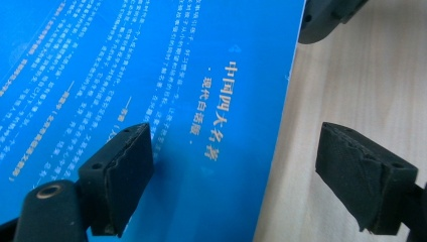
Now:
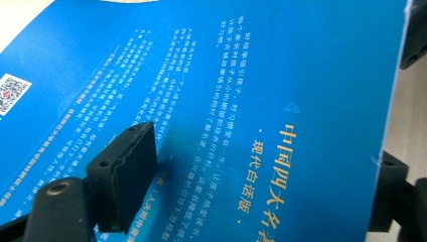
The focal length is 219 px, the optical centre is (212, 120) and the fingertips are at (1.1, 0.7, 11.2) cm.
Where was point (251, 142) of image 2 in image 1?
[201, 79]
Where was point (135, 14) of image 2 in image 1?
out of view
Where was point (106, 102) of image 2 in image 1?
[61, 51]
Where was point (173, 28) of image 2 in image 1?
out of view
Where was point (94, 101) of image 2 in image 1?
[48, 51]
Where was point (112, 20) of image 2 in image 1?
out of view
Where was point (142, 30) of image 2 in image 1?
out of view
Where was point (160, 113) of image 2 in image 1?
[118, 60]
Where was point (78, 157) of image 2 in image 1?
[37, 103]
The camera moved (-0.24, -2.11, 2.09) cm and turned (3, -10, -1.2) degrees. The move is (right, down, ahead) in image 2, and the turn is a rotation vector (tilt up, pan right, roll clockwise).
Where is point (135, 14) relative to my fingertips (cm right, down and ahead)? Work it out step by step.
Match in image 1: out of view, so can't triangulate
Depth ≈ 15.3 cm
Right of the camera = (x − centre x) × depth / focal length = (135 − 212) × 15.3 / 219 = -5.4 cm
Down from the camera = (y − centre y) × depth / focal length = (14 − 120) × 15.3 / 219 = -7.4 cm
Offset = (right, down, depth) − fingertips = (-5.4, -7.4, 15.3) − (1.1, 0.7, 11.2) = (-6.5, -8.1, 4.1) cm
Would closing now pinch that exact spot? no
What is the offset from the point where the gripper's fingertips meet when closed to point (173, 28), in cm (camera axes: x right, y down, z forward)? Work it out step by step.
Match in image 1: out of view, so can't triangulate
Depth ≈ 13.7 cm
Right of the camera = (x − centre x) × depth / focal length = (173 − 212) × 13.7 / 219 = -2.4 cm
Down from the camera = (y − centre y) × depth / focal length = (28 − 120) × 13.7 / 219 = -5.8 cm
Offset = (right, down, depth) − fingertips = (-2.4, -5.8, 13.7) − (1.1, 0.7, 11.2) = (-3.5, -6.5, 2.5) cm
Would closing now pinch that exact spot? no
